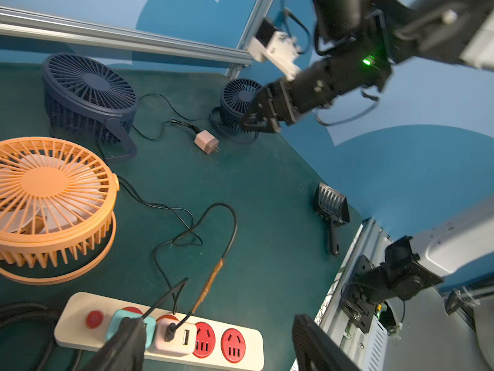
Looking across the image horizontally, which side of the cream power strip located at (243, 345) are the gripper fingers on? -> left
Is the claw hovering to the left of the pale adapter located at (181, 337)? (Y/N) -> N
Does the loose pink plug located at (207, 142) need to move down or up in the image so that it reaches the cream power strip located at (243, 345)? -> down
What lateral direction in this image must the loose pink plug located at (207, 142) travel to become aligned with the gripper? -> right
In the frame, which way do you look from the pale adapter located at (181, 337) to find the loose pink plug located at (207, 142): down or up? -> up
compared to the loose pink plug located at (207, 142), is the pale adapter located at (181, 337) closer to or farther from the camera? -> closer
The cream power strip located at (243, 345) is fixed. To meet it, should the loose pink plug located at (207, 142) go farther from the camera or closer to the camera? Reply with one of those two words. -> closer
